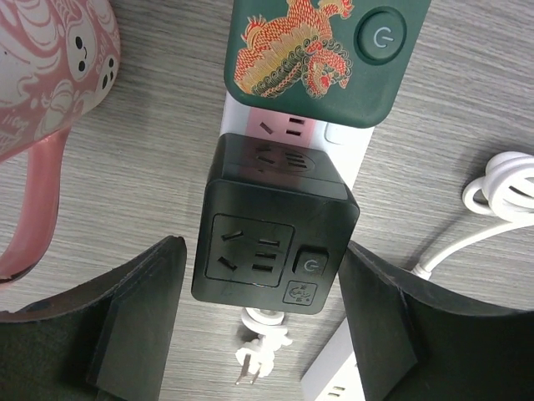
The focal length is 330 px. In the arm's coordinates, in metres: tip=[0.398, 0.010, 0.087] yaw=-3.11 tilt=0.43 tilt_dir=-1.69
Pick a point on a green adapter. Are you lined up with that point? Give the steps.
Green adapter: pixel (321, 54)
Where the gripper would land: (260, 242)
Gap right in the image ≈ 0.017 m
Gap up in the image ≈ 0.078 m
Image right, in the arm's axes = (cos(yaw), sin(yaw)) = (cos(-3.11), sin(-3.11)) = (-1.000, -0.032)
Image up, in the arm's axes = (-sin(yaw), cos(yaw)) = (0.032, -1.000)
Move = gap right × image right + gap up × image up = 0.017 × (-1.000, -0.032) + 0.078 × (0.032, -1.000) = (-0.015, -0.079) m
Goal = tip + move = (0.398, 0.010) + (-0.015, -0.079) = (0.383, -0.069) m
Distance to move = √((-0.015)² + (-0.079)²) = 0.080 m
Lined up (within 0.02 m)? 0.080 ≥ 0.02, so no
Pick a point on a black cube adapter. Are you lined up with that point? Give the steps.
Black cube adapter: pixel (271, 225)
Where the gripper would land: (260, 242)
Gap right in the image ≈ 0.003 m
Gap up in the image ≈ 0.022 m
Image right, in the arm's axes = (cos(yaw), sin(yaw)) = (cos(-3.11), sin(-3.11)) = (-1.000, -0.032)
Image up, in the arm's axes = (-sin(yaw), cos(yaw)) = (0.032, -1.000)
Move = gap right × image right + gap up × image up = 0.003 × (-1.000, -0.032) + 0.022 × (0.032, -1.000) = (-0.002, -0.022) m
Goal = tip + move = (0.398, 0.010) + (-0.002, -0.022) = (0.396, -0.012) m
Distance to move = √((-0.002)² + (-0.022)²) = 0.022 m
Lined up (within 0.02 m)? 0.022 ≥ 0.02, so no
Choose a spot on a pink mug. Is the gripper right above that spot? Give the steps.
Pink mug: pixel (42, 75)
Where the gripper would land: (260, 242)
Gap right in the image ≈ -0.068 m
Gap up in the image ≈ 0.073 m
Image right, in the arm's axes = (cos(yaw), sin(yaw)) = (cos(-3.11), sin(-3.11)) = (-1.000, -0.032)
Image up, in the arm's axes = (-sin(yaw), cos(yaw)) = (0.032, -1.000)
Move = gap right × image right + gap up × image up = -0.068 × (-1.000, -0.032) + 0.073 × (0.032, -1.000) = (0.070, -0.071) m
Goal = tip + move = (0.398, 0.010) + (0.070, -0.071) = (0.468, -0.061) m
Distance to move = √(0.070² + (-0.071)²) = 0.100 m
Lined up (within 0.02 m)? 0.100 ≥ 0.02, so no
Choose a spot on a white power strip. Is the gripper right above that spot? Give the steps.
White power strip: pixel (350, 154)
Where the gripper would land: (260, 242)
Gap right in the image ≈ 0.052 m
Gap up in the image ≈ 0.027 m
Image right, in the arm's axes = (cos(yaw), sin(yaw)) = (cos(-3.11), sin(-3.11)) = (-1.000, -0.032)
Image up, in the arm's axes = (-sin(yaw), cos(yaw)) = (0.032, -1.000)
Move = gap right × image right + gap up × image up = 0.052 × (-1.000, -0.032) + 0.027 × (0.032, -1.000) = (-0.051, -0.029) m
Goal = tip + move = (0.398, 0.010) + (-0.051, -0.029) = (0.347, -0.019) m
Distance to move = √((-0.051)² + (-0.029)²) = 0.059 m
Lined up (within 0.02 m)? 0.059 ≥ 0.02, so no
